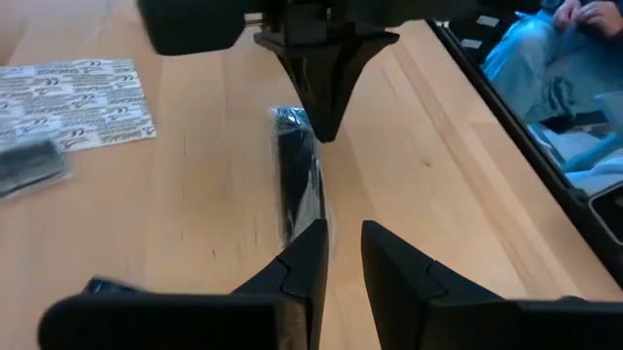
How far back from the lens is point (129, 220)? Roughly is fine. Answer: 169 mm
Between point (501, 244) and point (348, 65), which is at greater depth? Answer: point (501, 244)
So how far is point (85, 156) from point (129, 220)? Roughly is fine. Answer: 53 mm
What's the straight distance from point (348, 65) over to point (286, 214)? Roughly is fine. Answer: 97 mm
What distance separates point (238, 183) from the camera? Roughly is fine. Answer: 201 mm
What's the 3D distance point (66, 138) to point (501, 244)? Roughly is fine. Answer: 299 mm
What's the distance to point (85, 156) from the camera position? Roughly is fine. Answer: 184 mm
